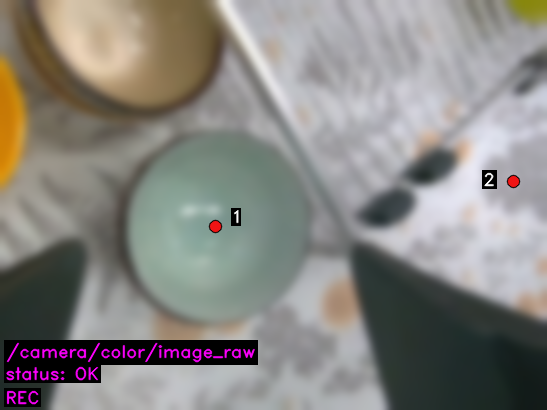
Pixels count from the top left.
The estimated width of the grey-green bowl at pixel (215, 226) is 11.4 cm.
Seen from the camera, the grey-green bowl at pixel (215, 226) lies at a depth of 29.2 cm.
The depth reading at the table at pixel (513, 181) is 49.7 cm.
